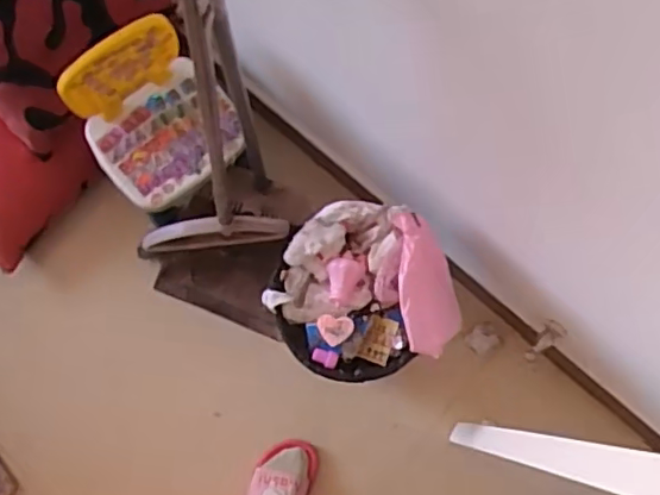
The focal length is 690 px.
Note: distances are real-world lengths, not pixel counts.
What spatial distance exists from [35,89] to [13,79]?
0.036 metres

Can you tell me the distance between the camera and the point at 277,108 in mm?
1286

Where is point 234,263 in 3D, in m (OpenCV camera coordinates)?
(-0.164, 0.028, 1.189)

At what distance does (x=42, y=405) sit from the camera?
1261mm

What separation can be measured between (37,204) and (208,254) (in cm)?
32.3

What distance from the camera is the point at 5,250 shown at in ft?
4.039

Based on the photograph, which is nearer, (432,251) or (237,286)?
(432,251)

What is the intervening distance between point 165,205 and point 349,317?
15.02 inches

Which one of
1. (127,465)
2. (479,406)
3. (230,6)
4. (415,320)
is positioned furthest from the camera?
(127,465)

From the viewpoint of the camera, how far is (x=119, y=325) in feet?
4.530

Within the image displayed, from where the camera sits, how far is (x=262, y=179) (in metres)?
1.203

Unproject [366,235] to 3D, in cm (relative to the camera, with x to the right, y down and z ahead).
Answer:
(5.6, -1.9, 105.0)

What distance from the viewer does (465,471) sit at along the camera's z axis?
1.214 metres

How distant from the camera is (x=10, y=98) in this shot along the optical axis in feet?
3.745

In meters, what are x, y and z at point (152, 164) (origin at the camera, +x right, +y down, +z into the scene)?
(-0.298, -0.139, 1.155)

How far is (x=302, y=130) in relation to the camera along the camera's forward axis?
129.1 centimetres

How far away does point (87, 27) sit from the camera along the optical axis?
3.757 ft

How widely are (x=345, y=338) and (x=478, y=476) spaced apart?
0.396m

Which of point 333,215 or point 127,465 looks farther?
point 127,465

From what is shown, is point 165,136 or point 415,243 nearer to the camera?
point 415,243

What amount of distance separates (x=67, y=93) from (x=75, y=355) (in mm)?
541

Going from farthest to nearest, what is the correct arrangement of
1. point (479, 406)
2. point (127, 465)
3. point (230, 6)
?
point (127, 465) > point (479, 406) > point (230, 6)

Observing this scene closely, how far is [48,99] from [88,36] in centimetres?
12.7
